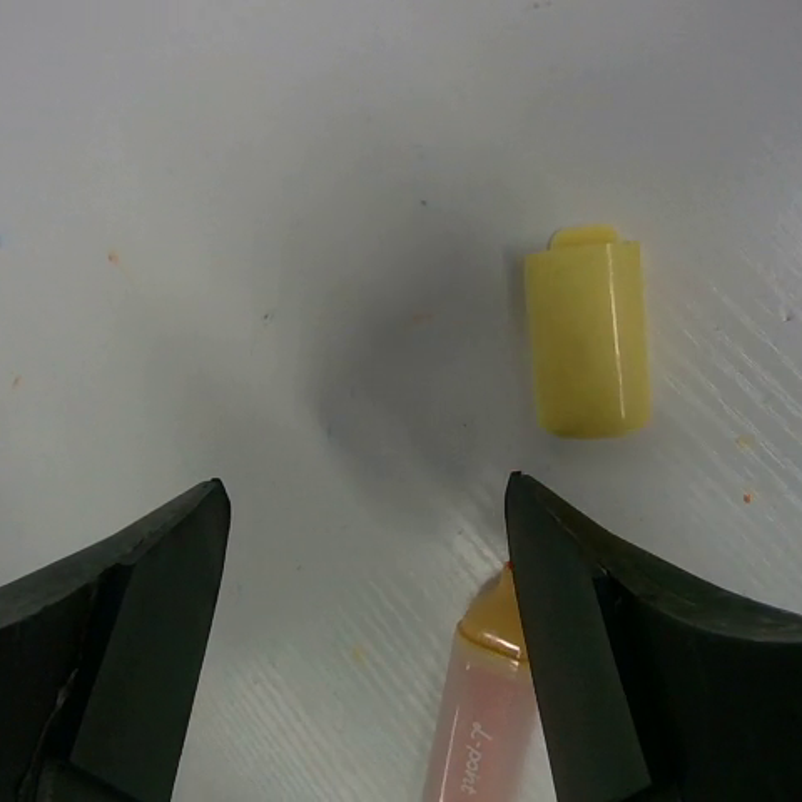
<question>Please report the distance between the fingertips and the pink marker seen at <478, 736>.</question>
<answer>75 millimetres</answer>
